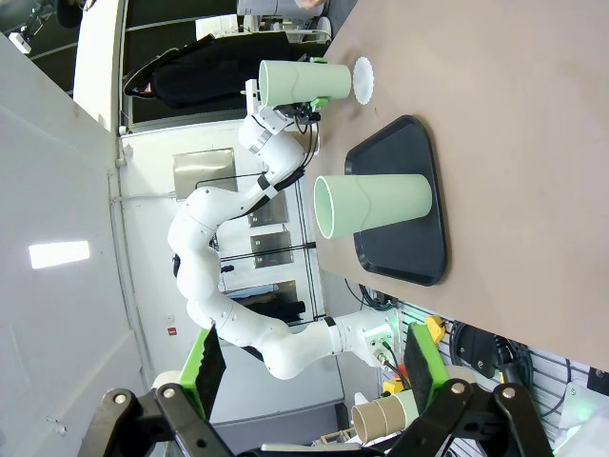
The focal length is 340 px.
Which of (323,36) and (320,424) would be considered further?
(320,424)

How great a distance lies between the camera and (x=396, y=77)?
514 mm

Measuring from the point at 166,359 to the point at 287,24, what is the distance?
402.5cm

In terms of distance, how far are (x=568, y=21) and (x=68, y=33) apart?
5.052m

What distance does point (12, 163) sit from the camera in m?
1.688

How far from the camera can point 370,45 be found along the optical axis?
57.1 centimetres

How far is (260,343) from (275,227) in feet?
10.681

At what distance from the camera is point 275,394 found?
4334 millimetres

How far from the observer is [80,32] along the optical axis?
129.08 inches

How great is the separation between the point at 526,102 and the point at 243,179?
4097 millimetres

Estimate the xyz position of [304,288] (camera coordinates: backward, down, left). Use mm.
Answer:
(-4176, 635, 37)

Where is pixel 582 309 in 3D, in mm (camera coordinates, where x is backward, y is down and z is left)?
(-248, 69, -260)

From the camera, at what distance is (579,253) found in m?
0.250

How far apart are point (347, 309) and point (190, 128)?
9.637ft

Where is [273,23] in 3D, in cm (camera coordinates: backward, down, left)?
(-274.5, -194.6, 30.6)

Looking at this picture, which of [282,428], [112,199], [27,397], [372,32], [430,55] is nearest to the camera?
[430,55]

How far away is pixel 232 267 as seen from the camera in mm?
3994

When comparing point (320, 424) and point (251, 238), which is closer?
point (251, 238)

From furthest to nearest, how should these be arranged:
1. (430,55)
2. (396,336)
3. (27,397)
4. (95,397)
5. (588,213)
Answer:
(95,397) → (27,397) → (396,336) → (430,55) → (588,213)

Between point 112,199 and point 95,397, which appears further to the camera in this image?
point 112,199

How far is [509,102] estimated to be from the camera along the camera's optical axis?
11.98 inches

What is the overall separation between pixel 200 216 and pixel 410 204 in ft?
1.712

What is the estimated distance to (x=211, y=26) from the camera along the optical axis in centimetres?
262.4
